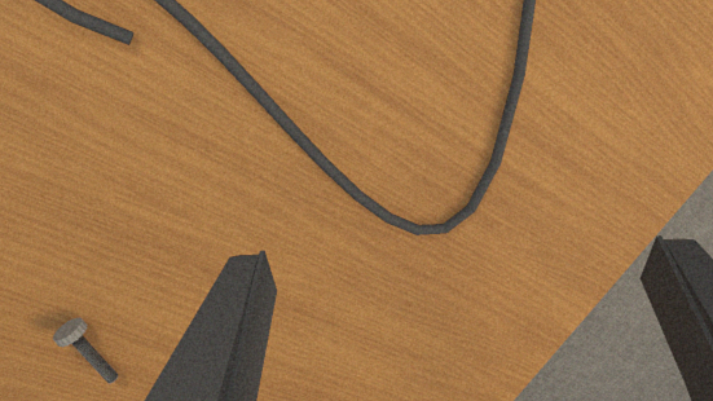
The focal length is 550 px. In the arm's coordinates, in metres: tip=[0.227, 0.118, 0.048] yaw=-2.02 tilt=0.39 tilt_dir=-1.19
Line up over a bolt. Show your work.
Bolt: pixel (84, 347)
Going straight down, the gripper lands at: (344, 94)
Error right in the image ≈ -0.138 m
Error up in the image ≈ -0.105 m
Image right, in the arm's axes = (cos(yaw), sin(yaw)) = (cos(-2.02), sin(-2.02)) = (-0.434, -0.901)
Image up, in the arm's axes = (-sin(yaw), cos(yaw)) = (0.901, -0.434)
Move = error right × image right + error up × image up = -0.138 × (-0.434, -0.901) + (-0.105) × (0.901, -0.434) = (-0.035, 0.170) m
Goal = tip + move = (0.227, 0.118) + (-0.035, 0.170) = (0.192, 0.288) m
Length of the move = √((-0.035)² + 0.170²) = 0.174 m
Lined up before the move (within 0.02 m)? 0.174 ≥ 0.02, so no
